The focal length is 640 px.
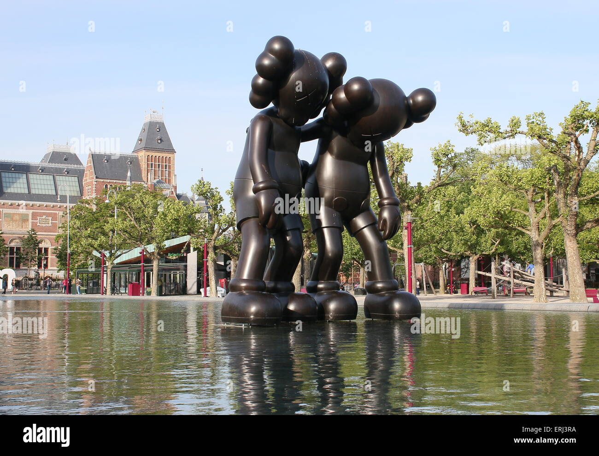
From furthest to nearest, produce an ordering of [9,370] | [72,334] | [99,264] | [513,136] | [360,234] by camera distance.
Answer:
[99,264], [513,136], [360,234], [72,334], [9,370]

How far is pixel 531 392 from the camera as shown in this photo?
399 centimetres

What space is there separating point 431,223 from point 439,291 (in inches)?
452

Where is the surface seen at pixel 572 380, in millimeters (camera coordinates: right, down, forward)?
(1894, 1055, 4461)

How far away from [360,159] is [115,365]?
5.70 meters

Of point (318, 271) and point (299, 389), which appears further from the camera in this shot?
point (318, 271)

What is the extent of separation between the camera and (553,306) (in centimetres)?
1709

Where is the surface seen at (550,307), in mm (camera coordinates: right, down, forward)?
(6646, 2106, 17062)

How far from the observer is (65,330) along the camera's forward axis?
9.14 m

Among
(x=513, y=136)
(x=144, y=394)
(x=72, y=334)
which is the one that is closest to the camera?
(x=144, y=394)

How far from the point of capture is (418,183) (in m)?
25.2

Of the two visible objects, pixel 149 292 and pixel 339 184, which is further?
pixel 149 292

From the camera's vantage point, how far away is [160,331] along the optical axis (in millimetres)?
9070

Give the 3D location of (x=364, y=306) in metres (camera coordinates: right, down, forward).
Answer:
(1.06, 1.28, 10.52)

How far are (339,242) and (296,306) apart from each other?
121 centimetres

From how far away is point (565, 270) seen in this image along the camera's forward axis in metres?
44.8

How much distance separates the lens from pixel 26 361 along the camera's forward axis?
565 cm

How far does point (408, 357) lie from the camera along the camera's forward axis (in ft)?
18.7

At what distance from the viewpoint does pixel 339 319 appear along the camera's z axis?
395 inches

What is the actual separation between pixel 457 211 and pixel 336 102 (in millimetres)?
35839

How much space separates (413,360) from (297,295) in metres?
4.39

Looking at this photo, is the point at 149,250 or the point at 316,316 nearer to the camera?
the point at 316,316
